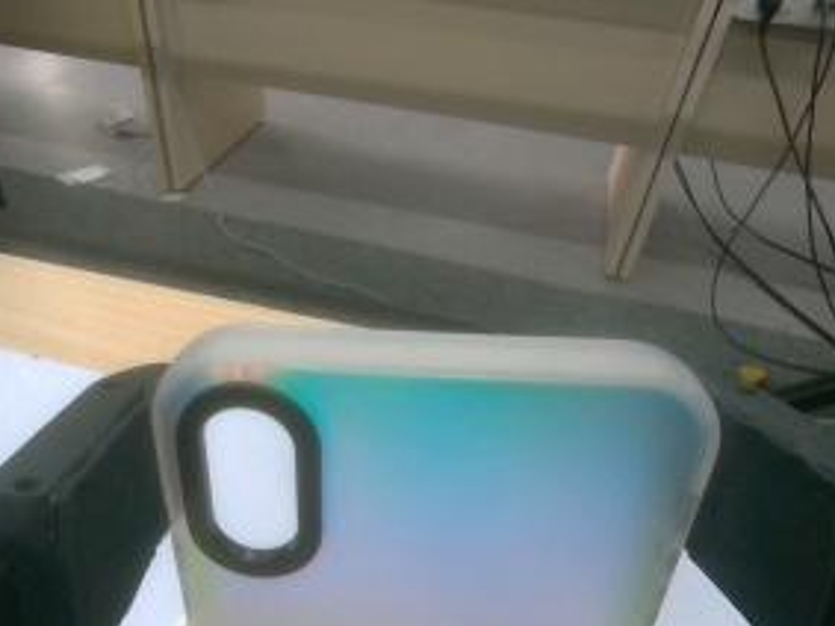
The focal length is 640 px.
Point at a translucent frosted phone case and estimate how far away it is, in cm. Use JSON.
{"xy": [503, 459], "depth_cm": 7.8}
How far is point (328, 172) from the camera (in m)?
1.958
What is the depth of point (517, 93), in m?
1.430
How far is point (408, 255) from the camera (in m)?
1.649
